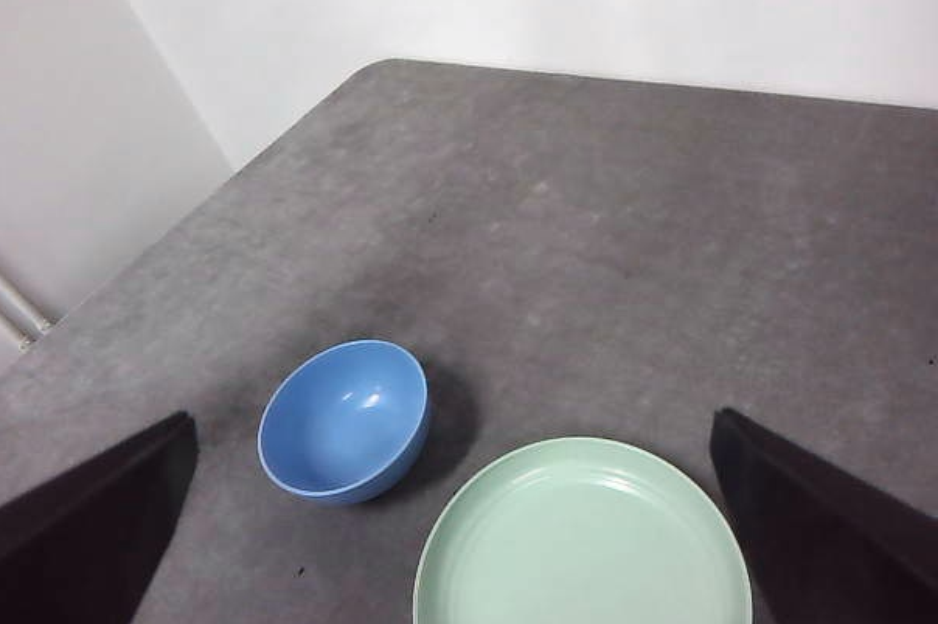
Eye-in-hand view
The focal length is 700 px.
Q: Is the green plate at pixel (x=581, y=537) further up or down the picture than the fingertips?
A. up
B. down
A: B
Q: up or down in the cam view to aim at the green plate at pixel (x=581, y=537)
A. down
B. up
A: A
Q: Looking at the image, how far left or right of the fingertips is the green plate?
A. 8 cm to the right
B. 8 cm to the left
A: A
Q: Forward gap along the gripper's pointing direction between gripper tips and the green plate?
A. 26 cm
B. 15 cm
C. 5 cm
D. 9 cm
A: A
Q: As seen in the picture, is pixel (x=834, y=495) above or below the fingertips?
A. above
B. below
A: B
